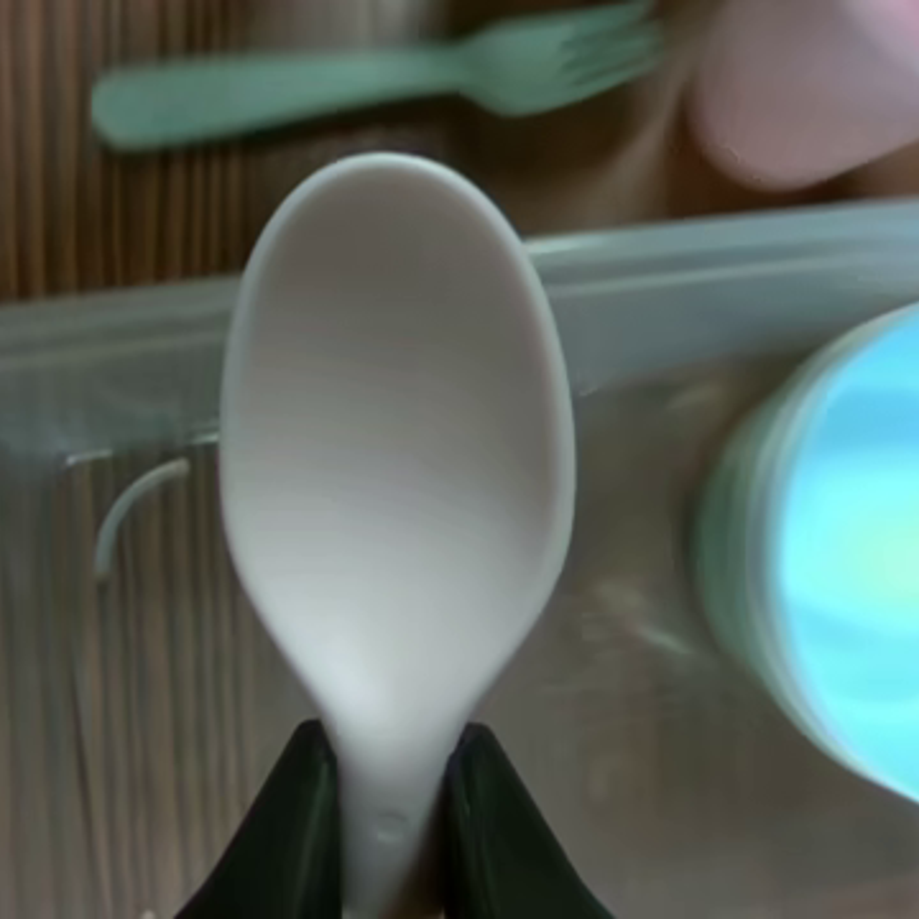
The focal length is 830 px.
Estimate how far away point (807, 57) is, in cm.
18.5
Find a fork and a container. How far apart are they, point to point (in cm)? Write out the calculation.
Fork: at (539, 62), depth ≈ 24.0 cm
Container: at (37, 713), depth ≈ 21.5 cm
Difference across the image ≈ 22.7 cm
Depth difference = 24.0 − 21.5 = 2.5 cm
Total distance = √(difference across the image² + depth difference²) = √(22.7² + 2.5²) = 22.8 cm
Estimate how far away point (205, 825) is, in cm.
21.9
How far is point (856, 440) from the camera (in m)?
0.232
